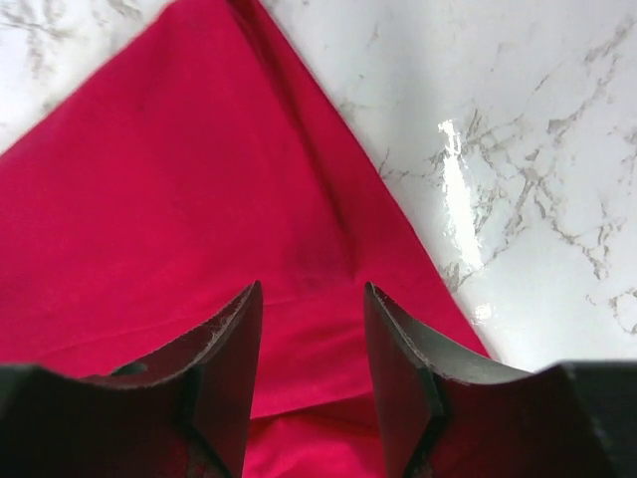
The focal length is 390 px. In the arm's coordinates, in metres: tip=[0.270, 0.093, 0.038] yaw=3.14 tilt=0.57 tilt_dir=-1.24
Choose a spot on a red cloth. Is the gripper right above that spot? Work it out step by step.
Red cloth: pixel (200, 171)
Spot straight below the gripper: (325, 266)
Gap right in the image ≈ -0.056 m
Gap up in the image ≈ 0.042 m
Image right, in the arm's axes = (cos(yaw), sin(yaw)) = (cos(3.14), sin(3.14)) = (-1.000, 0.002)
Image up, in the arm's axes = (-sin(yaw), cos(yaw)) = (-0.002, -1.000)
Move = gap right · image right + gap up · image up = -0.056 · (-1.000, 0.002) + 0.042 · (-0.002, -1.000) = (0.056, -0.042) m
New position = tip + move = (0.270, 0.093) + (0.056, -0.042) = (0.326, 0.051) m
Distance to move = √(0.056² + (-0.042)²) = 0.070 m
Lined up (within 0.02 m)? 0.070 ≥ 0.02, so no
